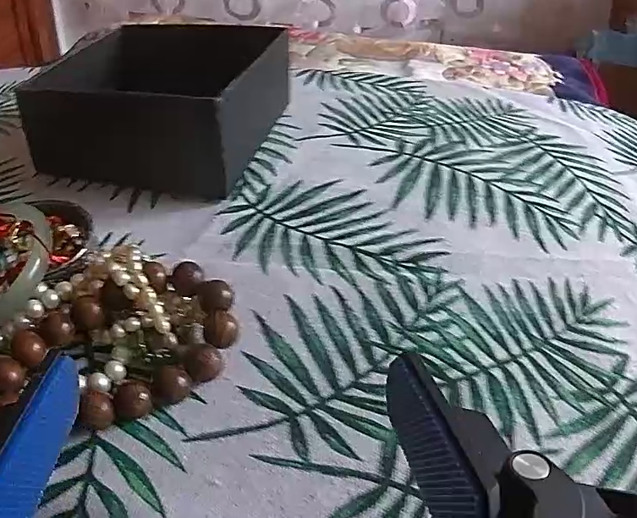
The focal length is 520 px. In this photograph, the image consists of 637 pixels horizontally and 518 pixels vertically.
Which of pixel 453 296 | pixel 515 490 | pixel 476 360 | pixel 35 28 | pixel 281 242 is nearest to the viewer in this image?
pixel 515 490

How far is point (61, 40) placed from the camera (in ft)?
6.898

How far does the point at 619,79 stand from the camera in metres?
1.529

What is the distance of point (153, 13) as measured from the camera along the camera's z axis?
6.620ft

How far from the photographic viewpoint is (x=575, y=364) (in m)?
0.186

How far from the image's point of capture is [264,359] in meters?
0.186

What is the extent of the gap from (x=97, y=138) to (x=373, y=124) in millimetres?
174

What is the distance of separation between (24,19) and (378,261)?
55.47 inches

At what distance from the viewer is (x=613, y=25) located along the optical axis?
175.8 cm

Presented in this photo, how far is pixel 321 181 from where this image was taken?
0.907ft

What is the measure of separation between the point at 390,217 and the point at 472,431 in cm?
17.4

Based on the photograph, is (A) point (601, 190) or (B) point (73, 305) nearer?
(B) point (73, 305)

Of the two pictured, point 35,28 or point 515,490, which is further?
point 35,28

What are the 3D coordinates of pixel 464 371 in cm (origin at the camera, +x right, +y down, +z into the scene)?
(5.4, 4.1, 18.3)

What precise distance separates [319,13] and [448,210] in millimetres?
1982

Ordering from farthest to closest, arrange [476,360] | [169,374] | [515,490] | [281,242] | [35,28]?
[35,28] > [281,242] > [476,360] > [169,374] > [515,490]

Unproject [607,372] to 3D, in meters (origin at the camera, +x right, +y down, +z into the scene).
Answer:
(0.117, 0.046, 0.182)

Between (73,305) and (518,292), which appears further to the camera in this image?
(518,292)

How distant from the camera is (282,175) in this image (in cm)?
28.1

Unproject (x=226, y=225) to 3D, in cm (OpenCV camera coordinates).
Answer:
(-4.4, -1.6, 24.5)

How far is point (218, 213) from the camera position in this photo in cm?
25.3

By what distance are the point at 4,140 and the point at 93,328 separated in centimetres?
22.3

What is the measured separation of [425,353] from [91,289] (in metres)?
0.130
